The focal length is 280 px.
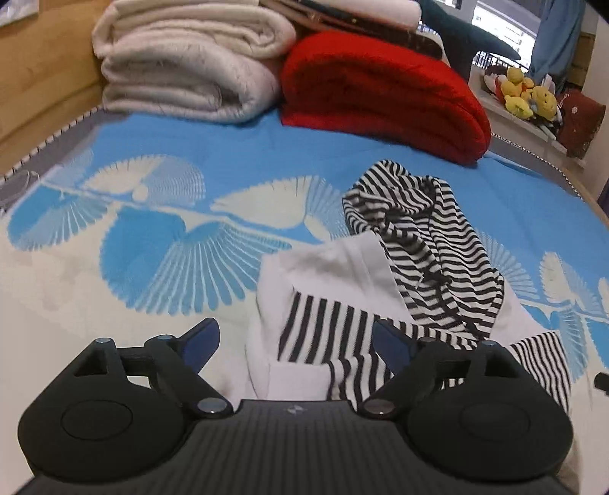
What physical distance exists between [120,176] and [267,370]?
43.3 cm

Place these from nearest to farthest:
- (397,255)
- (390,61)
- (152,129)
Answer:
(397,255)
(390,61)
(152,129)

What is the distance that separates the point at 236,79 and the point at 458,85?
0.53 m

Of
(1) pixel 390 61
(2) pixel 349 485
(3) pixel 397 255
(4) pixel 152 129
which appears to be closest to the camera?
(2) pixel 349 485

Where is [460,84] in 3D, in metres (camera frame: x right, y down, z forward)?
(0.402, -0.421, 0.520)

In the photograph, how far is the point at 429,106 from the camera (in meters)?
0.54

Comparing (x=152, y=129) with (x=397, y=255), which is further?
(x=152, y=129)

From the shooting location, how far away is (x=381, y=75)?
0.51 m

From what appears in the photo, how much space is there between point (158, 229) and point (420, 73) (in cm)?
59.9

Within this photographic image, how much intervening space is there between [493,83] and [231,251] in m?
1.80

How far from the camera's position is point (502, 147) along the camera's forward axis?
2.821ft

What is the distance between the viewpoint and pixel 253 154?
0.52m

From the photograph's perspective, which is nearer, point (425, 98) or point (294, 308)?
point (294, 308)

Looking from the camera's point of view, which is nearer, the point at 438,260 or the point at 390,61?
the point at 438,260

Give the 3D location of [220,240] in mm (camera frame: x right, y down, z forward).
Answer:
(-100, -18, 352)

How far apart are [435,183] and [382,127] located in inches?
10.30

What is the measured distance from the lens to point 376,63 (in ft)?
1.60

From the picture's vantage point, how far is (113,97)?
611mm

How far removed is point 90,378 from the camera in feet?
0.19

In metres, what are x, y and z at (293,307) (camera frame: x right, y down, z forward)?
(-0.005, 0.056, 0.297)

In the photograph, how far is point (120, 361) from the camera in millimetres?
72

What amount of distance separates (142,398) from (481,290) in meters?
0.41

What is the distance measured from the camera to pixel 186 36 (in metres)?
0.49
